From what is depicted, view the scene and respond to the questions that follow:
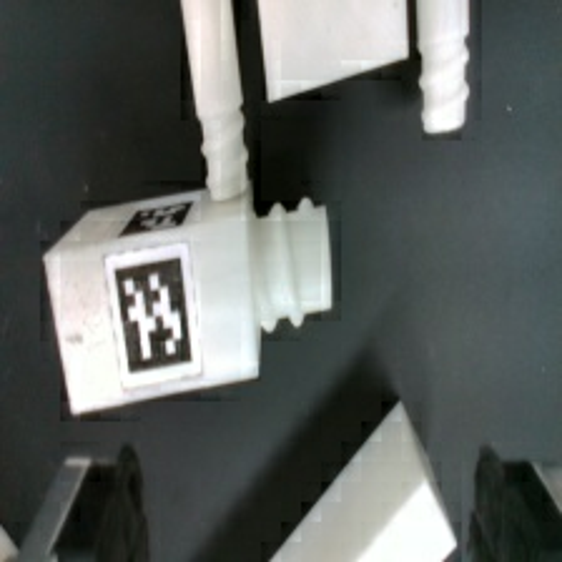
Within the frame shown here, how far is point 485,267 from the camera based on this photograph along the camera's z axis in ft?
0.499

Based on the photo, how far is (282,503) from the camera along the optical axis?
17.0cm

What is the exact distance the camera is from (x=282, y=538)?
173mm

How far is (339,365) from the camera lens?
0.158 m

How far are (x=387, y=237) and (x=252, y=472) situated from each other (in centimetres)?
7.8

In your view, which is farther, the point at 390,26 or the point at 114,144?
the point at 114,144

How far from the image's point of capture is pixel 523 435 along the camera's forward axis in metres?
0.166

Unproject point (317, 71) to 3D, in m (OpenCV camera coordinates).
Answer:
(0.009, -0.033, 0.112)

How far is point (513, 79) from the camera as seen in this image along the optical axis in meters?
0.139

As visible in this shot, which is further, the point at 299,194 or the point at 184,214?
the point at 299,194

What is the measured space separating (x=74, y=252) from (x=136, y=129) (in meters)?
0.036

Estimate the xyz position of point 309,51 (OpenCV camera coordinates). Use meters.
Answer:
(0.007, -0.035, 0.111)

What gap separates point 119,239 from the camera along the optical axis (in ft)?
0.384

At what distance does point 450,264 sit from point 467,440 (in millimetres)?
45

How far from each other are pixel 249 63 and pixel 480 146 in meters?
0.084

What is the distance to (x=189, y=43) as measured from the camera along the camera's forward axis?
0.384ft

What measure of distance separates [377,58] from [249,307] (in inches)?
2.18

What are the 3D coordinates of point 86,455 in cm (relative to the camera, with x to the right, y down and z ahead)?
(-8.1, 4.1, 16.3)

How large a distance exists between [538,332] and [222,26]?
13.7 cm

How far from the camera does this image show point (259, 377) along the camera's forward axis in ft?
0.521

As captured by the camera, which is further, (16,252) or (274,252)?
(16,252)
